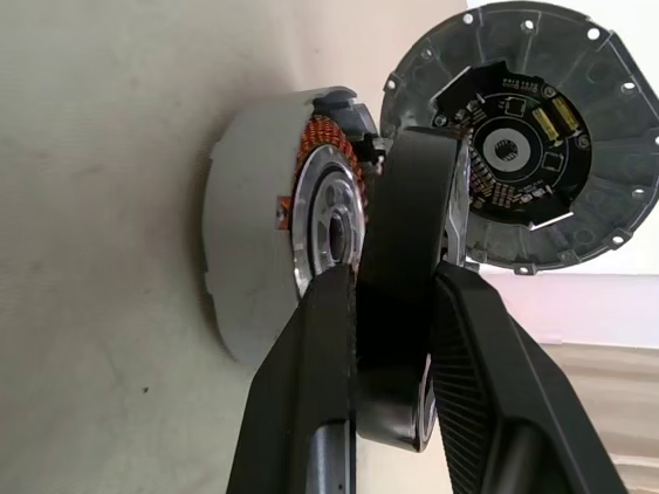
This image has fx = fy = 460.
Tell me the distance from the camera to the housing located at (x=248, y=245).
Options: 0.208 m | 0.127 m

0.127 m

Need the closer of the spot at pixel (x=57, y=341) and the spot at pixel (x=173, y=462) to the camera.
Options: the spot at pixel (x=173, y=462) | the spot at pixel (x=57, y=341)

the spot at pixel (x=57, y=341)

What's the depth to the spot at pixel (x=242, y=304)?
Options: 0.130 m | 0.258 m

0.130 m

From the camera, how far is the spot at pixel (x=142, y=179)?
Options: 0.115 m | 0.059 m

0.115 m

